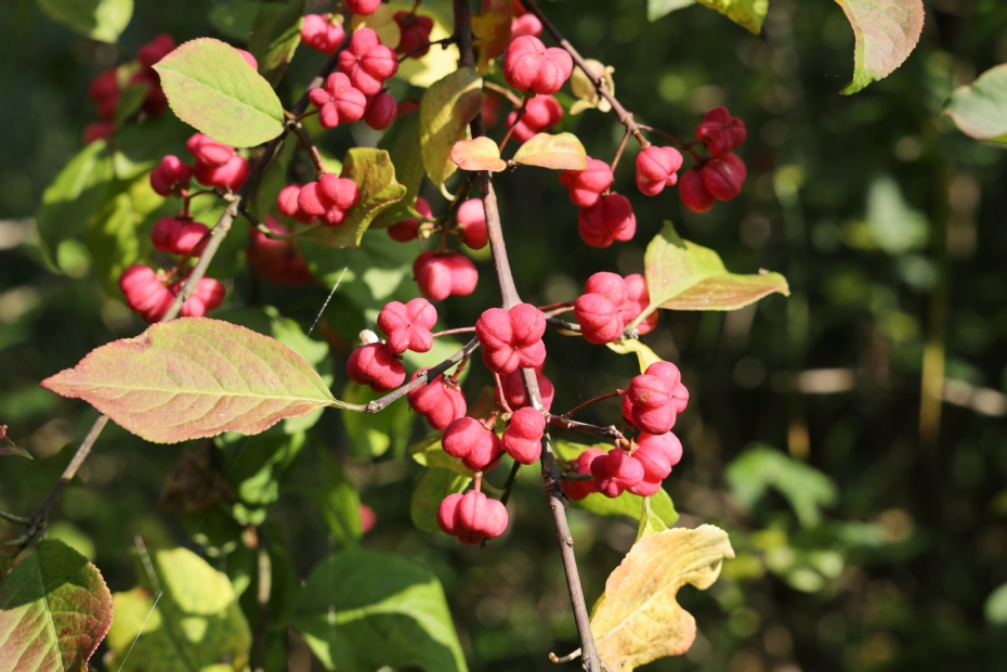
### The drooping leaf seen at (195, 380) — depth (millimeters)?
~249 millimetres

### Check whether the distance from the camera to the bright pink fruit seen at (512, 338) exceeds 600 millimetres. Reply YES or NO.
NO

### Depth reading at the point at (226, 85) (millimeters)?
~276 millimetres

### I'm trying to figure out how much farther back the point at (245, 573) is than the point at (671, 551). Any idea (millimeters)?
~107 millimetres

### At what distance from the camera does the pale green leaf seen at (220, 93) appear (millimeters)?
~275 millimetres

